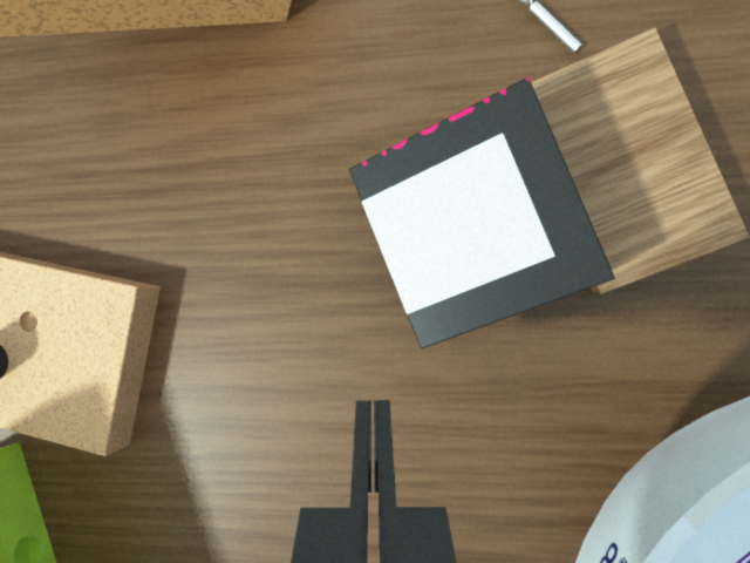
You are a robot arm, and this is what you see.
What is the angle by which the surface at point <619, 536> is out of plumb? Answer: 6 deg
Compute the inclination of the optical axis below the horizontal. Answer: 82 deg
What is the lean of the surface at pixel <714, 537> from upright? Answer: 90 deg
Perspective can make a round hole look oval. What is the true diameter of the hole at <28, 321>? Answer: 0.9 cm
